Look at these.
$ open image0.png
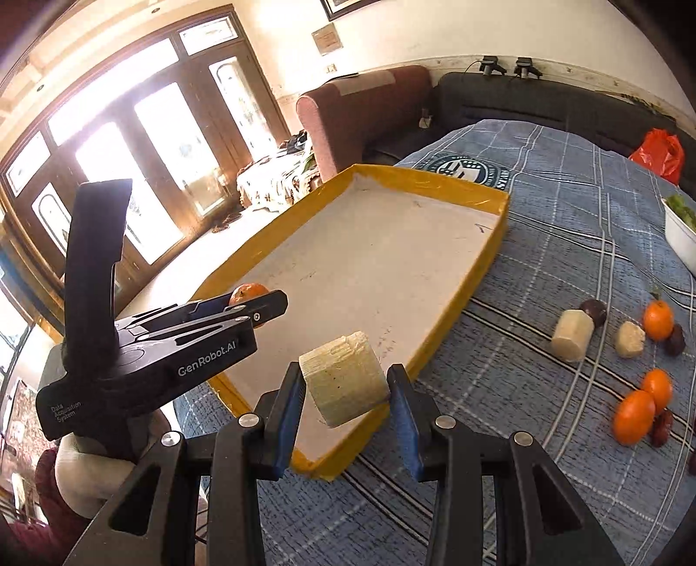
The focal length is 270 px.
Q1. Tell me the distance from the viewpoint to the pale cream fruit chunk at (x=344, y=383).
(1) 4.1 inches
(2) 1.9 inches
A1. 1

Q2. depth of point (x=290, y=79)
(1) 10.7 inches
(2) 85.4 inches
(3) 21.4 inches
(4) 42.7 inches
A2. 2

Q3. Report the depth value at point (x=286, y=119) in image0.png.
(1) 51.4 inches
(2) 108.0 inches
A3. 2

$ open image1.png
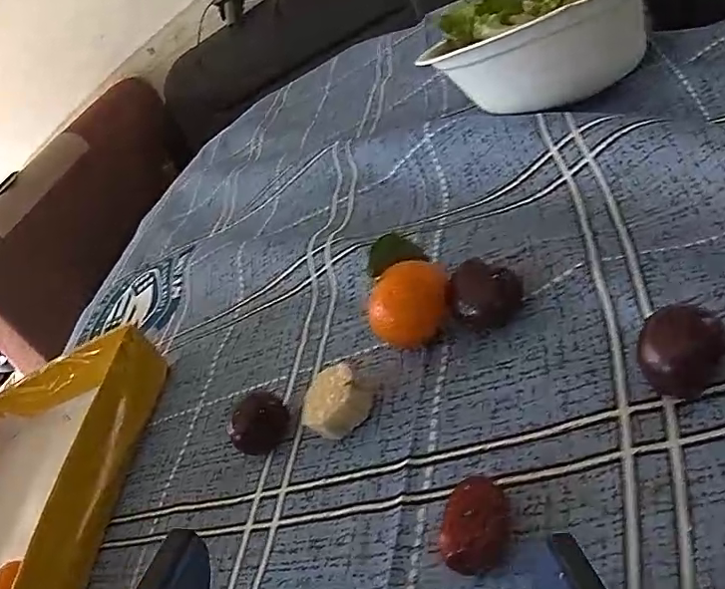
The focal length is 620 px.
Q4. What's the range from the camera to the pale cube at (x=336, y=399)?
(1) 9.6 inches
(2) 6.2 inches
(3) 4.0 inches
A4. 1

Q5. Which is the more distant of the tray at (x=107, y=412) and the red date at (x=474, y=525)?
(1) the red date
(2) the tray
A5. 2

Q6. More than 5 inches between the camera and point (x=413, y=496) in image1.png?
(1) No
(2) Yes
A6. 2

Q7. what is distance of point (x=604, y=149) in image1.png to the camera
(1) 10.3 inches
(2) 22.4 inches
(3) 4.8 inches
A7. 1

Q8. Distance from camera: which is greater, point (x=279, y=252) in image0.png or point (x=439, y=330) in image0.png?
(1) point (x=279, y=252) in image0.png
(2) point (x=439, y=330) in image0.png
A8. 1

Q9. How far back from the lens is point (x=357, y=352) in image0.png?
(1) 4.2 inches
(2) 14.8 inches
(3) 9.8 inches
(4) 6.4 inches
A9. 1

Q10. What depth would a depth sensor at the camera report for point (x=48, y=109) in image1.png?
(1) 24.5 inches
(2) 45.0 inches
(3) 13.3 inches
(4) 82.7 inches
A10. 4

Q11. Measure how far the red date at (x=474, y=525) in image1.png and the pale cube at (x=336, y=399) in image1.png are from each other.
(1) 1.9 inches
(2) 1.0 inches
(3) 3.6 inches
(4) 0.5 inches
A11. 3

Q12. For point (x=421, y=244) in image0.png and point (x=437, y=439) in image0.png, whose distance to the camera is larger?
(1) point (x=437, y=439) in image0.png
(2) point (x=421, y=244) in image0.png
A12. 2

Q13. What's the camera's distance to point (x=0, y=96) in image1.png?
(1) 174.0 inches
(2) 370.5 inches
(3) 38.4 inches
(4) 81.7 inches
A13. 4

